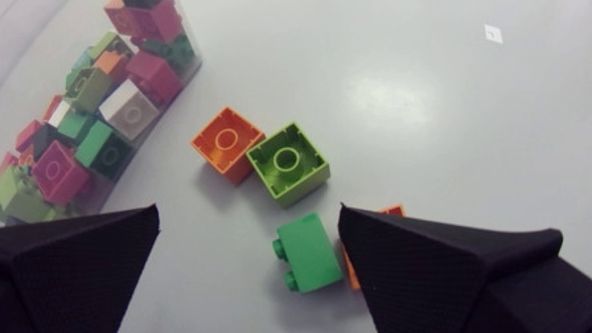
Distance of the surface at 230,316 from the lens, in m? 0.145 m.
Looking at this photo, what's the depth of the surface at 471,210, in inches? 5.7 in.
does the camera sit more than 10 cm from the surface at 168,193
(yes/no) Yes.
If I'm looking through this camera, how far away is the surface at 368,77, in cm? 18.9 cm.
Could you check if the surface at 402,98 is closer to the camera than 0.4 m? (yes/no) Yes.
